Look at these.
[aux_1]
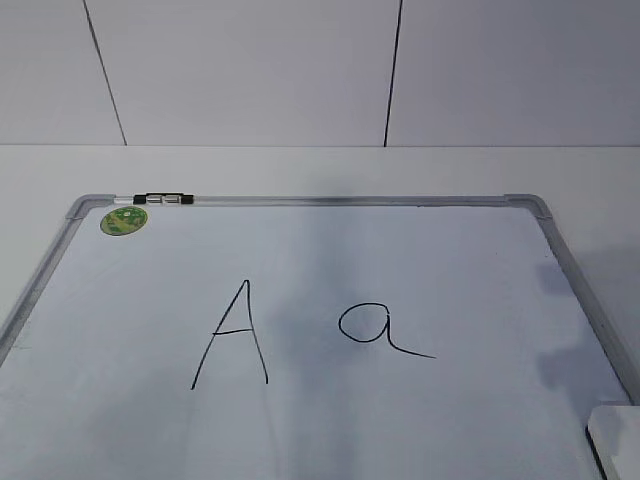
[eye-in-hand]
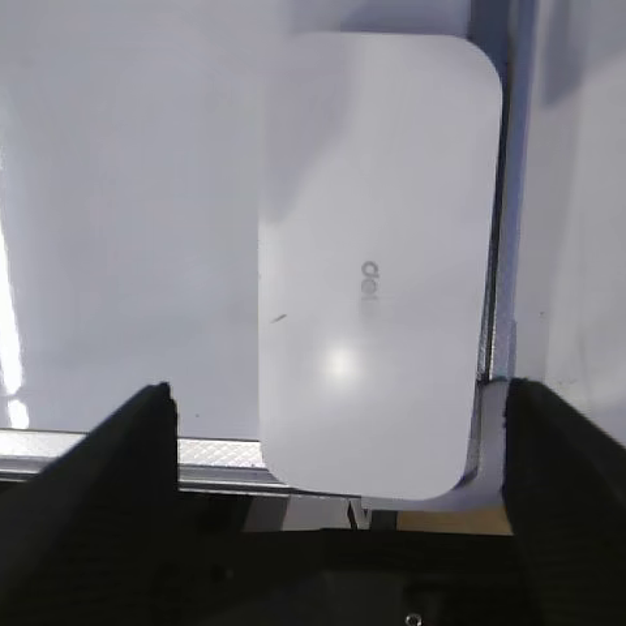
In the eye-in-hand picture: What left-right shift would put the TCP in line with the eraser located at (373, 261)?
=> right: 1 cm
